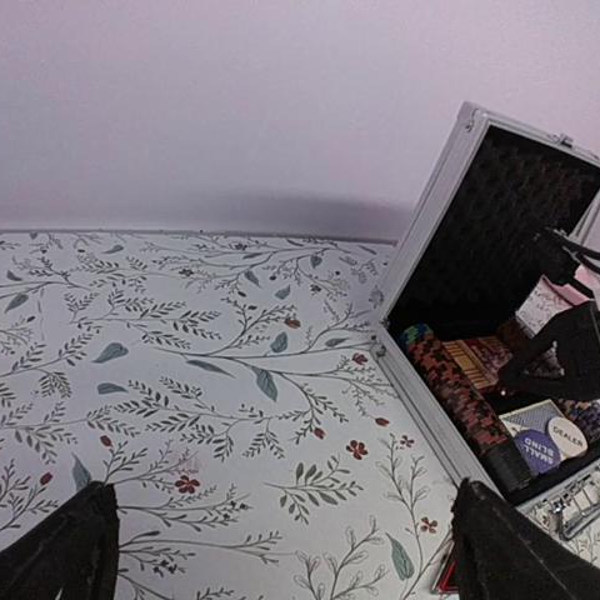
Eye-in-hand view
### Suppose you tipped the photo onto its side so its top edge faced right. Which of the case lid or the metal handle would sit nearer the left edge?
The metal handle.

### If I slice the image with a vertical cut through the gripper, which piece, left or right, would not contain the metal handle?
Left.

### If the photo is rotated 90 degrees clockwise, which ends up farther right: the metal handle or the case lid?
The case lid.

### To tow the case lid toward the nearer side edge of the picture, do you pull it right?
Yes.

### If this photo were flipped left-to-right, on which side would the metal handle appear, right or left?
Left.

